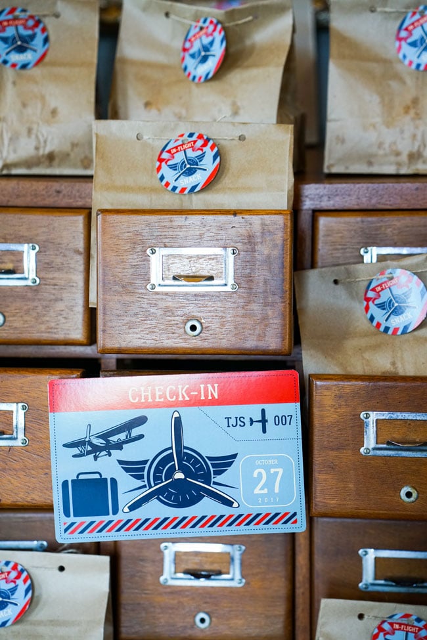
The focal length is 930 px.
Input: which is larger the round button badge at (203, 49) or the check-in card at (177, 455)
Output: The check-in card.
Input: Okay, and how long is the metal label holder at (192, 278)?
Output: Approx. 5.7 cm.
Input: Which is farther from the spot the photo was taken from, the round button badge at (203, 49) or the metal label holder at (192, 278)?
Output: The round button badge.
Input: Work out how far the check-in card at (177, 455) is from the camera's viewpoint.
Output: Approx. 64.8 cm.
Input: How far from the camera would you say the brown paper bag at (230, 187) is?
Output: Approx. 66.4 cm.
